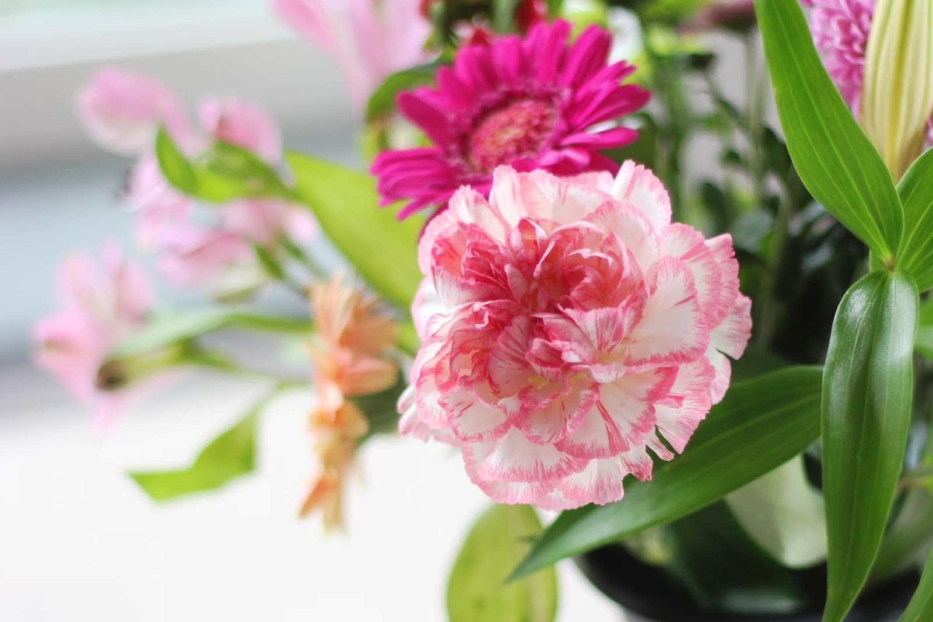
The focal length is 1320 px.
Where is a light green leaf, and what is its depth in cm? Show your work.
Location: (864, 425)
Endpoints: (842, 618), (884, 271)
Size in pixels = √((884 − 842)² + (618 − 271)²) = 350 px
Actual size ≈ 7.3 cm
Depth = focal length × actual size ÷ size in pixels = 1320 × 7.3 ÷ 350 = 27.5 cm
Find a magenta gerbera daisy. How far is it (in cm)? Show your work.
Location: (512, 114)
Endpoints: (372, 170), (634, 67)
Size in pixels = √((634 − 372)² + (170 − 67)²) = 282 px
Actual size ≈ 7.1 cm
Depth = focal length × actual size ÷ size in pixels = 1320 × 7.1 ÷ 282 = 33.2 cm
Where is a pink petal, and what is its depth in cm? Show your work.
Location: (669, 320)
Endpoints: (660, 363), (682, 261)
Size in pixels = √((682 − 660)² + (363 − 261)²) = 104 px
Actual size ≈ 2.0 cm
Depth = focal length × actual size ÷ size in pixels = 1320 × 2.0 ÷ 104 = 25.4 cm
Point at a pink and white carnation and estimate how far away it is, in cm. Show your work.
Location: (570, 332)
Endpoints: (458, 444), (676, 223)
Size in pixels = √((676 − 458)² + (444 − 223)²) = 310 px
Actual size ≈ 6.3 cm
Depth = focal length × actual size ÷ size in pixels = 1320 × 6.3 ÷ 310 = 26.8 cm
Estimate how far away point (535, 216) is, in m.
0.27
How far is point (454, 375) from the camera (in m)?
0.27
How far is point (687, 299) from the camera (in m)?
0.26
